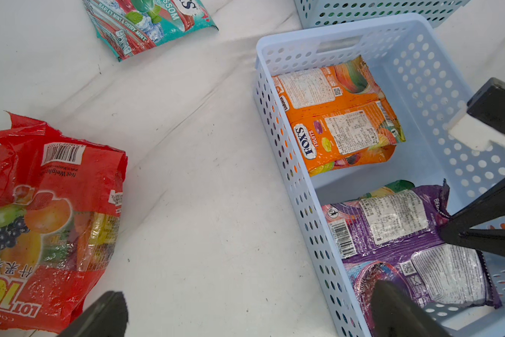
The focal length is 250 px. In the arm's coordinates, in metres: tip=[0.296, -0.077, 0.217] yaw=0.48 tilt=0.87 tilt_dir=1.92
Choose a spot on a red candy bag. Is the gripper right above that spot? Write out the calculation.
Red candy bag: pixel (16, 225)
Where the gripper would land: (207, 277)
Offset right in the image ≈ -0.166 m
Offset up in the image ≈ 0.041 m
Image right, in the arm's axes = (cos(yaw), sin(yaw)) = (cos(0.48), sin(0.48)) = (0.887, 0.462)
Image up, in the arm's axes = (-sin(yaw), cos(yaw)) = (-0.462, 0.887)
Move = offset right × image right + offset up × image up = -0.166 × (0.887, 0.462) + 0.041 × (-0.462, 0.887) = (-0.166, -0.040) m
New position = tip + move = (0.296, -0.077) + (-0.166, -0.040) = (0.130, -0.117) m
Length of the move = √((-0.166)² + (-0.040)²) = 0.171 m
Lined up (within 0.02 m)? 0.171 ≥ 0.02, so no
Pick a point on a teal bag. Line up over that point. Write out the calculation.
Teal bag: pixel (145, 6)
Where the gripper would land: (207, 277)
Offset right in the image ≈ -0.101 m
Offset up in the image ≈ 0.329 m
Image right, in the arm's axes = (cos(yaw), sin(yaw)) = (cos(0.48), sin(0.48)) = (0.887, 0.462)
Image up, in the arm's axes = (-sin(yaw), cos(yaw)) = (-0.462, 0.887)
Move = offset right × image right + offset up × image up = -0.101 × (0.887, 0.462) + 0.329 × (-0.462, 0.887) = (-0.242, 0.245) m
New position = tip + move = (0.296, -0.077) + (-0.242, 0.245) = (0.054, 0.168) m
Length of the move = √((-0.242)² + 0.245²) = 0.344 m
Lined up to begin with (within 0.02 m)? 0.344 ≥ 0.02, so no
